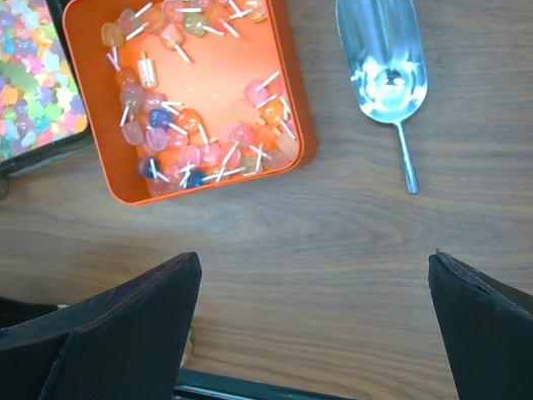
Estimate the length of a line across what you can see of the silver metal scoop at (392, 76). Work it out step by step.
Physical span ≈ 5.8 cm
Endpoints: (353, 86), (426, 69)
Span in the image = √((426 − 353)² + (86 − 69)²) = 75 px
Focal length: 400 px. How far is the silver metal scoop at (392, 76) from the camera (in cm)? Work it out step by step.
Depth = focal length × physical span / span in the image = 400 × 5.8 / 75 = 30.9 cm
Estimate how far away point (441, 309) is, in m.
0.129
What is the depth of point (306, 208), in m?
0.383
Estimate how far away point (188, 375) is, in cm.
44.6
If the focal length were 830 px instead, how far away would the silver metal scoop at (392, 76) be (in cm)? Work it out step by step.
Depth = focal length × physical span / span in the image = 830 × 5.8 / 75 = 64.2 cm
